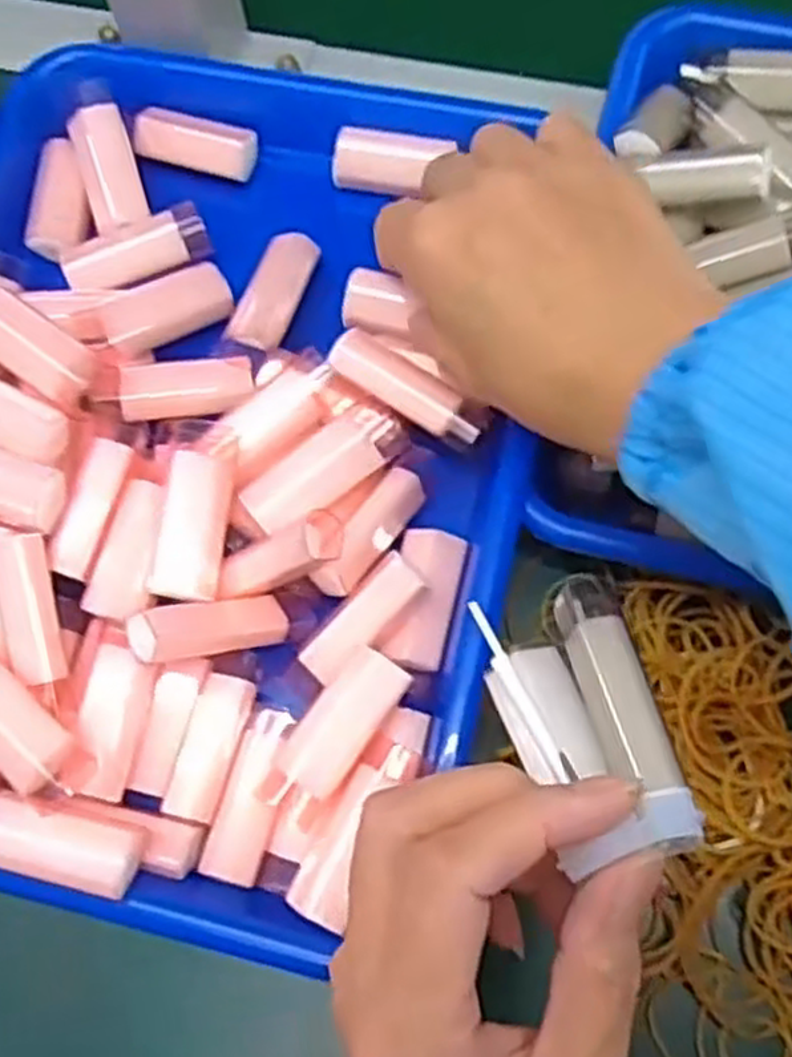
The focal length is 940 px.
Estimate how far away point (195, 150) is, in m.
0.396
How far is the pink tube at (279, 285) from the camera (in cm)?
36.6
